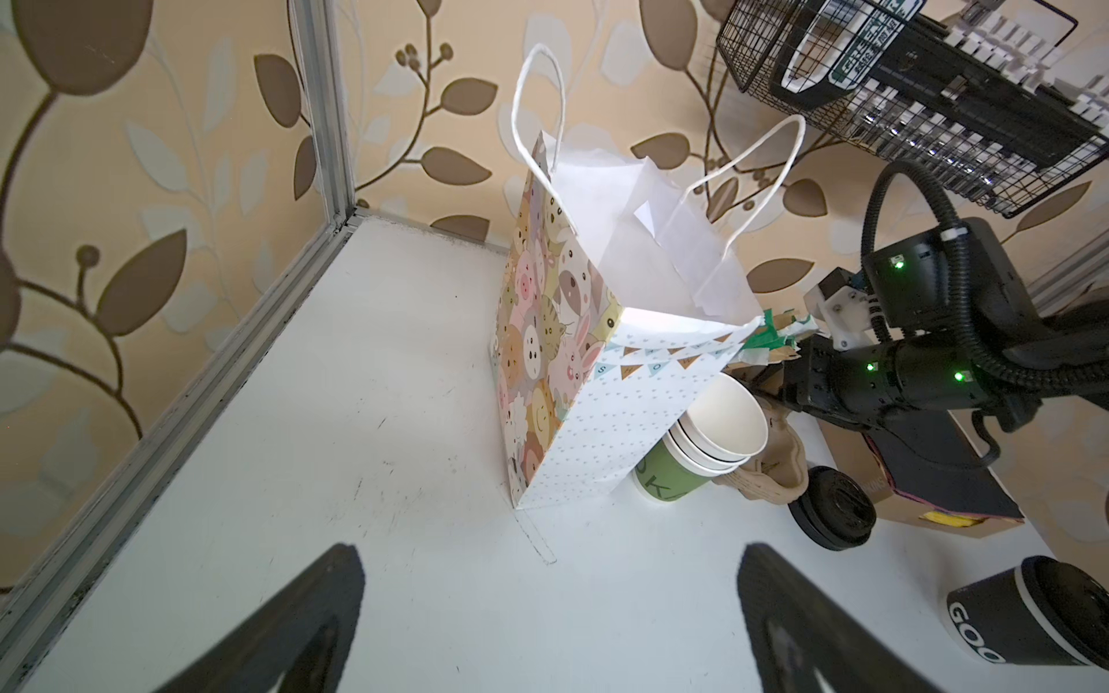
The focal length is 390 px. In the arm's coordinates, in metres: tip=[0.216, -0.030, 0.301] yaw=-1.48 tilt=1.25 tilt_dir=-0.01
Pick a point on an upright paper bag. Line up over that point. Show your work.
Upright paper bag: at (605, 414)
Going straight down, the gripper lands: below the picture
Offset right in the picture ≈ 0.081 m
Offset up in the picture ≈ 0.142 m
Picture right, in the arm's axes = (cos(yaw), sin(yaw)) = (cos(-1.48), sin(-1.48)) = (0.091, -0.996)
Picture up, in the arm's axes = (-sin(yaw), cos(yaw)) = (0.996, 0.091)
Move = offset right × picture right + offset up × picture up = 0.081 × (0.091, -0.996) + 0.142 × (0.996, 0.091) = (0.149, -0.068) m
New position = tip + move = (0.216, -0.030) + (0.149, -0.068) = (0.365, -0.098) m
Length of the move = √(0.149² + (-0.068)²) = 0.164 m
Lined up before the move (within 0.02 m)? 0.164 ≥ 0.02, so no
